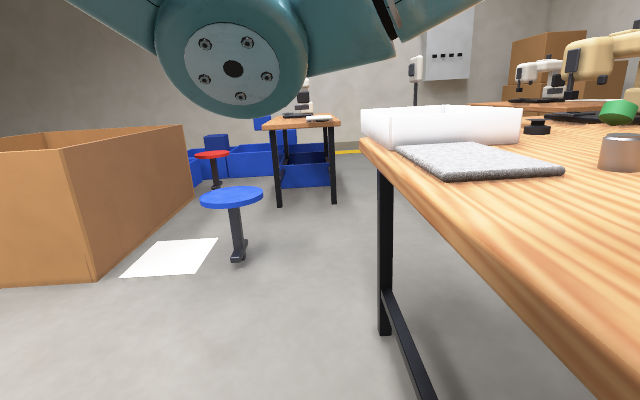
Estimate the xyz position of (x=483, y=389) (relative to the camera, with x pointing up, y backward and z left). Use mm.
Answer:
(-610, -1051, -526)

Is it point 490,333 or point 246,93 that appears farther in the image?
point 490,333

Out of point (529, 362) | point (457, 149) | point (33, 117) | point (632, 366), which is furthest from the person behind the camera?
point (33, 117)

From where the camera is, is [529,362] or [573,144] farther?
[529,362]

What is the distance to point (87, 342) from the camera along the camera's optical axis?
1367 mm

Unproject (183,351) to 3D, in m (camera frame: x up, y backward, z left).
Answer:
(-0.597, -1.287, 0.538)

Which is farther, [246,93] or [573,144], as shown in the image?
[573,144]

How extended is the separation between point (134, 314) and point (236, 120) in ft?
15.78

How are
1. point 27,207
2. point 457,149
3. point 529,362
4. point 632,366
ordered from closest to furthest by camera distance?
point 632,366 → point 457,149 → point 529,362 → point 27,207

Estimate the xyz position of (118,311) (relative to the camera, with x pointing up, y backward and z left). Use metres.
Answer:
(-0.534, -1.565, 0.965)

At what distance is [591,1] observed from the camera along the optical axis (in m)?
4.69

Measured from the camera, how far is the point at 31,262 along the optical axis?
1.79m

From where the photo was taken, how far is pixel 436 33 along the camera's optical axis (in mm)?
5322

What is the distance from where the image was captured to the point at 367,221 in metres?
2.50

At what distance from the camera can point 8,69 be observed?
5.52 m

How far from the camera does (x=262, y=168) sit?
13.629ft

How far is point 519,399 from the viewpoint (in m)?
1.01

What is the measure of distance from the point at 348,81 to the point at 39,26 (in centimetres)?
516.1

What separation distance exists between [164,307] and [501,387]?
1.44 meters

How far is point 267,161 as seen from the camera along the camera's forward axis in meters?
4.13

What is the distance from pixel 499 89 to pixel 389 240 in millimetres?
5927

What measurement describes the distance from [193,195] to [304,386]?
267.9 cm

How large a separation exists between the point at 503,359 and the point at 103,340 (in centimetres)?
157.7
